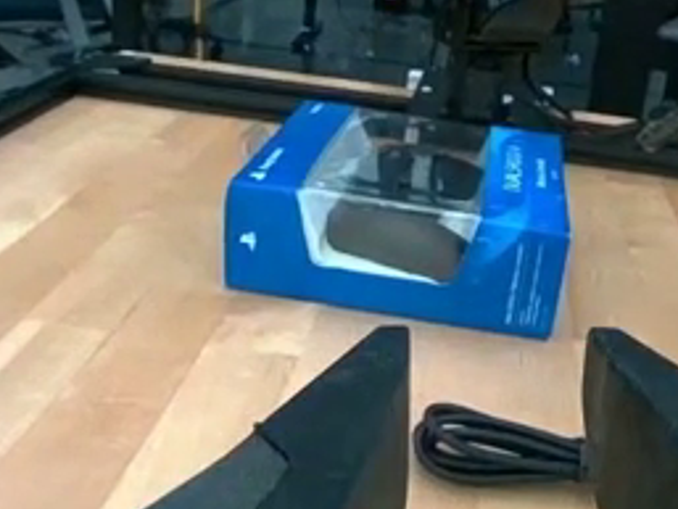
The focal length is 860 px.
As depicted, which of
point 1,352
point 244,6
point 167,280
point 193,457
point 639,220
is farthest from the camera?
point 244,6

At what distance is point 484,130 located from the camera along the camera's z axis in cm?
58.8

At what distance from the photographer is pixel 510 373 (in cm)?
42.3

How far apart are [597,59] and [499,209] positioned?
2.347 ft

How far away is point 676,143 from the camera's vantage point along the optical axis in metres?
0.74

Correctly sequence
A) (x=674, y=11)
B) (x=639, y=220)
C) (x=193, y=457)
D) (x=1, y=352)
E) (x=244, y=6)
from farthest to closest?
(x=244, y=6)
(x=674, y=11)
(x=639, y=220)
(x=1, y=352)
(x=193, y=457)

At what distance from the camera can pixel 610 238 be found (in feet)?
1.90

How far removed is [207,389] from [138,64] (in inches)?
21.04

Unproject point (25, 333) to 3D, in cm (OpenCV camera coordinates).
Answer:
(-15.2, 3.8, 43.5)

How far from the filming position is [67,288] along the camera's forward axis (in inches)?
18.84

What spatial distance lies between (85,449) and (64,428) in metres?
0.02

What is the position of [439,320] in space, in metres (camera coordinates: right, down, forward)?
(0.056, 0.036, 0.465)

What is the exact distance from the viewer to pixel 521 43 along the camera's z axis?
0.68 metres

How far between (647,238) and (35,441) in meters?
0.41

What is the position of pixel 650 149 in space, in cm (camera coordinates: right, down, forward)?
(27.1, -9.2, 71.7)

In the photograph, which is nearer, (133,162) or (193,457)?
(193,457)

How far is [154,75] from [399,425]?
810 millimetres

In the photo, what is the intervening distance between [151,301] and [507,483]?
0.22 m

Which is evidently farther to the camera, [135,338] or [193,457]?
[135,338]

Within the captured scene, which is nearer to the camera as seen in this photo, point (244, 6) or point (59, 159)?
point (59, 159)

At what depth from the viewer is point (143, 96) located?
0.80 meters

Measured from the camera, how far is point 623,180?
27.11 inches

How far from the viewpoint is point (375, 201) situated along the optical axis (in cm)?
45.6
